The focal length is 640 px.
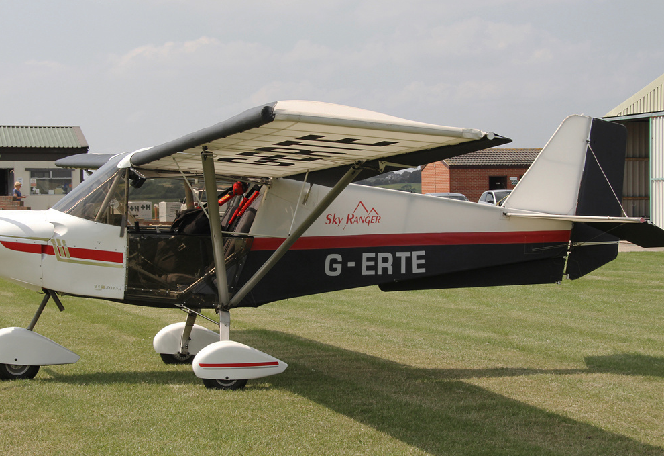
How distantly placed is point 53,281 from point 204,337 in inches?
75.7

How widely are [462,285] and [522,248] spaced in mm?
795

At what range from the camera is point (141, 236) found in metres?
6.44

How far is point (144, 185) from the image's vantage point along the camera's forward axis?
22.2 feet

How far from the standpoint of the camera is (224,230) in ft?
23.4

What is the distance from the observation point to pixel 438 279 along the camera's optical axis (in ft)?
23.9

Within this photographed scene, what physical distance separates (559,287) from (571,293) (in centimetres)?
105

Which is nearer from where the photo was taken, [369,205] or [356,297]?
[369,205]

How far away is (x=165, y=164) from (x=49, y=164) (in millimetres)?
32781

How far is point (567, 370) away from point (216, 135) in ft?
14.9

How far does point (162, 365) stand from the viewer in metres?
7.00

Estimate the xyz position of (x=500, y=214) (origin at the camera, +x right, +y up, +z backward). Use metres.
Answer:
(1.91, 0.15, -7.32)

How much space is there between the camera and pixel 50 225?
6.21 meters

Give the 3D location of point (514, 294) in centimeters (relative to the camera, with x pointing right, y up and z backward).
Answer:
(359, -131, -1275)

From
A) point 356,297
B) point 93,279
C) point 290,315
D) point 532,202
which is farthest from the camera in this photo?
point 356,297

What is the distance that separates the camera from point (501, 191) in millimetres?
32577

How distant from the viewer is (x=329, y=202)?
6.04 m

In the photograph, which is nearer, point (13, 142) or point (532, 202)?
point (532, 202)

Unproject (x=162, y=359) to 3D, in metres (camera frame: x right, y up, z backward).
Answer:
(-1.91, -1.48, -7.16)

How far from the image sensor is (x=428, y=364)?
7.21 m

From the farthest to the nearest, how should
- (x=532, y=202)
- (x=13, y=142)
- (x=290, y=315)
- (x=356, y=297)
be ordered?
(x=13, y=142), (x=356, y=297), (x=290, y=315), (x=532, y=202)

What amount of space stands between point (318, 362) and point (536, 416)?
2644 mm

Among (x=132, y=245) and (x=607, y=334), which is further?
(x=607, y=334)
